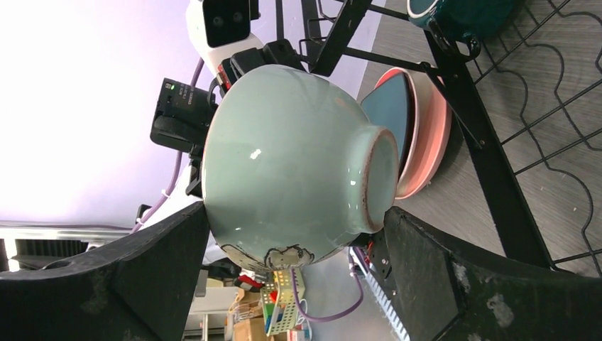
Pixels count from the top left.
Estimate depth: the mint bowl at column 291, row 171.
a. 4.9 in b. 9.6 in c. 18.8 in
a

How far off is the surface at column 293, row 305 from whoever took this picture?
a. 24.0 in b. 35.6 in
b

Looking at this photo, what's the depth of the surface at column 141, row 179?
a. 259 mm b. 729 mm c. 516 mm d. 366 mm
b

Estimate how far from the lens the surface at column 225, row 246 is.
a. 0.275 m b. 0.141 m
b

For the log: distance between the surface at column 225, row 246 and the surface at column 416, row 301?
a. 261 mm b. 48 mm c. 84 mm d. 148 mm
c

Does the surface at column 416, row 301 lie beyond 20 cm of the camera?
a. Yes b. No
b

